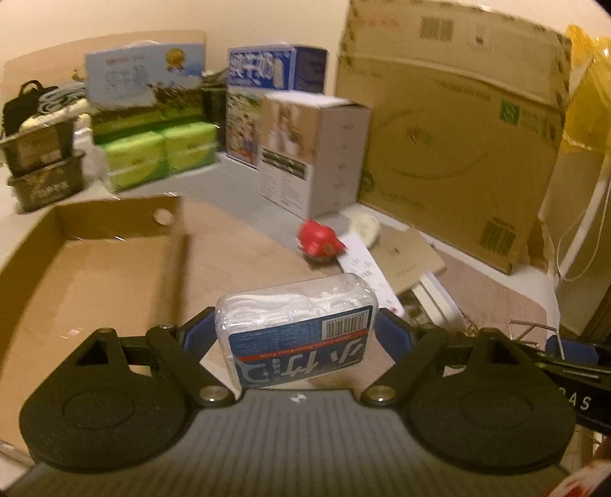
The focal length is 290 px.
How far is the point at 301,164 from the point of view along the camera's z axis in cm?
41.3

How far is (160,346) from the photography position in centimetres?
8.0

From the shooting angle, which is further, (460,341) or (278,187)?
(278,187)

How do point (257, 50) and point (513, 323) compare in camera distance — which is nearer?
point (513, 323)

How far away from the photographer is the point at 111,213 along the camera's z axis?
33.4 cm

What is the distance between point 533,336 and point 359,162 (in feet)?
1.284

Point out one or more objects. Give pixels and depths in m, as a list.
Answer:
- mat (244, 264): 0.347 m
- open carton (96, 275): 0.290 m
- floss box (297, 329): 0.129 m

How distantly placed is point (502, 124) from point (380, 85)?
0.205 meters

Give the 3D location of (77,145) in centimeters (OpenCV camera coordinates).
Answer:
(-49.7, -21.8, 47.4)

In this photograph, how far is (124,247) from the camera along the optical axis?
1.123 ft

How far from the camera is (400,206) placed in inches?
18.42

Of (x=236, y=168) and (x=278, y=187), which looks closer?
(x=278, y=187)

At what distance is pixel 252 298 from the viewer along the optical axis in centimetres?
13.7

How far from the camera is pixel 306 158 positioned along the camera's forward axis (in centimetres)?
40.1

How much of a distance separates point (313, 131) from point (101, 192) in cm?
44.5

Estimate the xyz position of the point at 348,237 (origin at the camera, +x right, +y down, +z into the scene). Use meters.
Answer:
(0.066, -0.006, 0.373)

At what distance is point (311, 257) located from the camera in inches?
13.73

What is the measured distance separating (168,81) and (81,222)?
0.364 metres
